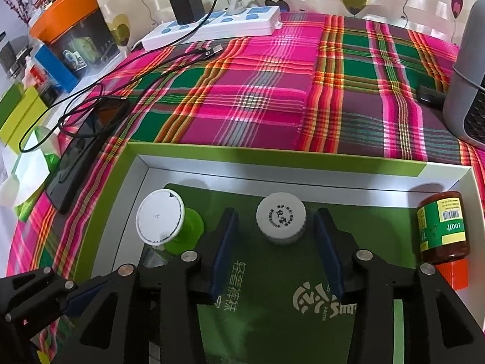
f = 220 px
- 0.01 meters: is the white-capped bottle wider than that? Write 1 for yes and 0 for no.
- 1
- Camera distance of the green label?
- 0.086 meters
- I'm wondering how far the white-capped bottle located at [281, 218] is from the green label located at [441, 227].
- 0.088 meters
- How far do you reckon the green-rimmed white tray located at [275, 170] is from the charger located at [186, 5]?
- 0.325 meters
